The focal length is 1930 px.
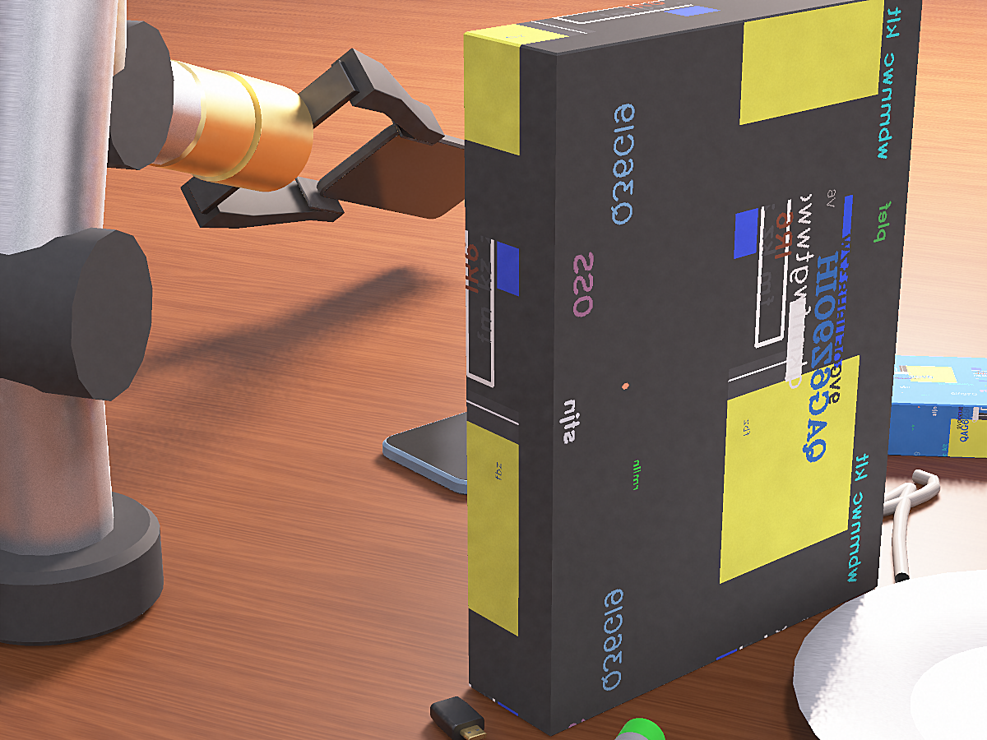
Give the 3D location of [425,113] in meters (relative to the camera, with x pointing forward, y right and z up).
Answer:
(1.175, -0.041, 0.156)

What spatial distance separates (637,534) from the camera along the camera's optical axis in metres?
0.753

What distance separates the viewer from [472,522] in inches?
29.90

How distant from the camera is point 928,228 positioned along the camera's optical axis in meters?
1.391

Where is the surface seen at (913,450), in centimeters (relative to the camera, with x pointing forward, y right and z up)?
(100.7, 21.9, -4.2)

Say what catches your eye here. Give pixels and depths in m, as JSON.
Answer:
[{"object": "phone", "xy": [400, 175], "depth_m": 1.226}, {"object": "box", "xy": [676, 333], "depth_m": 0.735}]

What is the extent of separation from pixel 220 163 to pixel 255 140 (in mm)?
24

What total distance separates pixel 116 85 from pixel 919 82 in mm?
1104

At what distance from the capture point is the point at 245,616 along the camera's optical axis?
846mm

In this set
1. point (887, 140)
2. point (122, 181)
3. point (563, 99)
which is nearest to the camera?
point (563, 99)

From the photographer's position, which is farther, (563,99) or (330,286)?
(330,286)

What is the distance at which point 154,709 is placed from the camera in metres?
0.773

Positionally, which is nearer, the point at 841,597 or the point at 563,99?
the point at 563,99

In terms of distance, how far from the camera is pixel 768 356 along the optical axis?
0.774 m

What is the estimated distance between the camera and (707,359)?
751 millimetres

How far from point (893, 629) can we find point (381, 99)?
0.448 meters

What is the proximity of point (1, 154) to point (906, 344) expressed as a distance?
59.5 cm

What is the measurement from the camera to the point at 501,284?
0.710 metres
